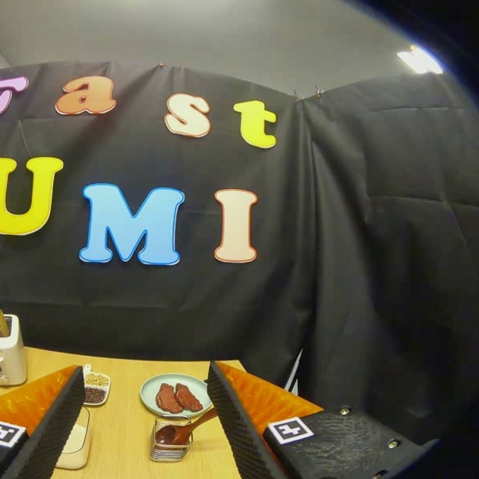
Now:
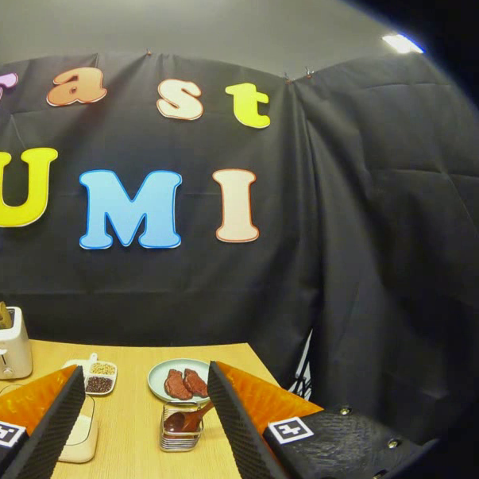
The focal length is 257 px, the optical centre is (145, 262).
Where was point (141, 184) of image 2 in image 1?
[144, 200]
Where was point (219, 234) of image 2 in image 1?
[217, 254]
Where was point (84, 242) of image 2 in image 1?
[84, 255]
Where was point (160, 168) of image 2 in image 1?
[163, 185]
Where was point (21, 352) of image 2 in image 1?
[16, 360]
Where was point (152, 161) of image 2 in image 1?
[157, 177]
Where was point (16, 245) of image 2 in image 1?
[16, 254]
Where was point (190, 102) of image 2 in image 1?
[198, 119]
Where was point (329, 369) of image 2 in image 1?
[316, 388]
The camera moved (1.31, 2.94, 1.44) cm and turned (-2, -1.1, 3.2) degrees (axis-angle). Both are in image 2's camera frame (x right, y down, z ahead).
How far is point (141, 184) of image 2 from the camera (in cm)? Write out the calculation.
Match in image 1: (144, 200)
Lens distortion: too large to triangulate
Estimated depth ≈ 84.0 cm
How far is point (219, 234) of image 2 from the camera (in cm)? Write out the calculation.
Match in image 1: (217, 254)
Lens distortion: small
Corrected for the turn = (217, 254) rotated by (2, 1.1, -3.2) degrees = (222, 241)
Shift in y = 241 − 234 = 7 px, too small to triangulate
Estimated depth ≈ 87.9 cm
